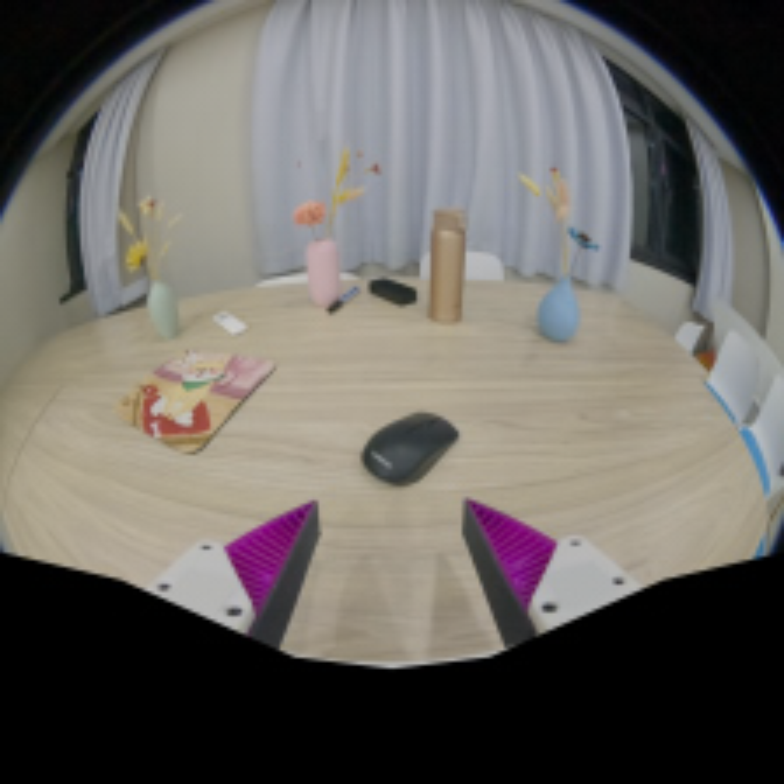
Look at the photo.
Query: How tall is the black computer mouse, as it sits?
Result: Approximately 1.3 inches
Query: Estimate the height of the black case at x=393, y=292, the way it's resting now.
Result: Approximately 1.3 inches
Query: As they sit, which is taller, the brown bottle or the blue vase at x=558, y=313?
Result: The brown bottle
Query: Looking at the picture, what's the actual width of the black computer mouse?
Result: Approximately 2.1 inches
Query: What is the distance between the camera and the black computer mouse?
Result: Approximately 10.9 inches
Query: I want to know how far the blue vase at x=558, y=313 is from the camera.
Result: Approximately 19.0 inches
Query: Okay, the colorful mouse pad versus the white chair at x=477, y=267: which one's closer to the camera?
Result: The colorful mouse pad
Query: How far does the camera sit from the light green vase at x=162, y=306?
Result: Approximately 19.6 inches
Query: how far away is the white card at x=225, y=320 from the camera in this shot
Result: Approximately 23.2 inches
